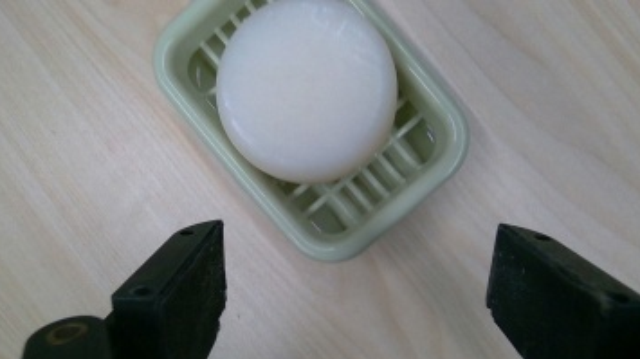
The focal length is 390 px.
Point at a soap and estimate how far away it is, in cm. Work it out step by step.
Location: (307, 85)
Endpoints: (221, 116), (393, 63)
Apparent size = √((393 - 221)² + (116 - 63)²) = 180 px
True size ≈ 6.2 cm
Distance from the camera = focal length × true size / apparent size = 390 × 6.2 / 180 = 13.4 cm
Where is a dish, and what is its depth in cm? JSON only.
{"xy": [440, 136], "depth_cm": 15.5}
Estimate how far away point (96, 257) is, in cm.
19.7
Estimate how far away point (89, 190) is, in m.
0.195
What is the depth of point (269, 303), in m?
0.190
